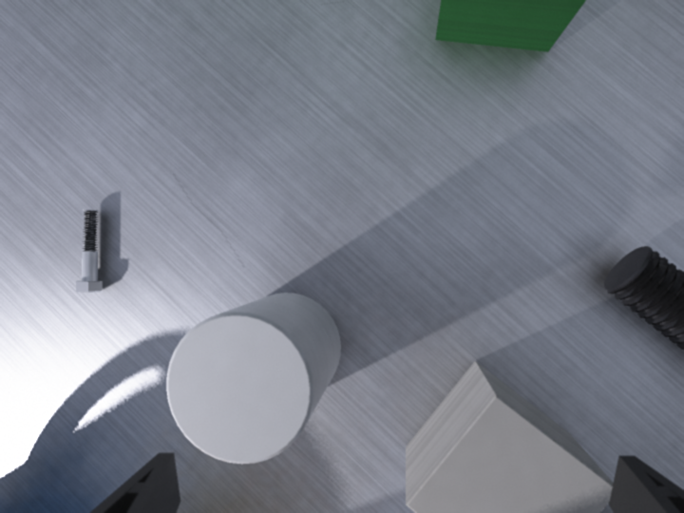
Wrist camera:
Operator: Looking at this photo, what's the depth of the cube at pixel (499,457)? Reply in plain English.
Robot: The distance between the camera and the cube at pixel (499,457) comes out to 5.5 inches.
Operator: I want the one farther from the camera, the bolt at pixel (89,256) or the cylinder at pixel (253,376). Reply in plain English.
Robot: Comparing the cylinder at pixel (253,376) and the bolt at pixel (89,256), the more distant object is the bolt.
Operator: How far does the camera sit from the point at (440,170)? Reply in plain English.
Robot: In camera coordinates, the point at (440,170) has a depth of 7.2 inches.
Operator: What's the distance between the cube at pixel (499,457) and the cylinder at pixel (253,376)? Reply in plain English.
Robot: The distance of the cube at pixel (499,457) from the cylinder at pixel (253,376) is about 2.9 inches.
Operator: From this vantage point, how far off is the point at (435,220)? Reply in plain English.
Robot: By my estimate, the point at (435,220) is 7.2 inches from the camera.
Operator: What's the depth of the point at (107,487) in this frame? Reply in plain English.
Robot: The depth of the point at (107,487) is 8.0 inches.
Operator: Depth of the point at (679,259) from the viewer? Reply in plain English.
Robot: The camera is separated from the point at (679,259) by 6.8 inches.
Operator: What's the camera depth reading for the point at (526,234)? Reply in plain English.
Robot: Seen from the camera, the point at (526,234) lies at a depth of 7.1 inches.
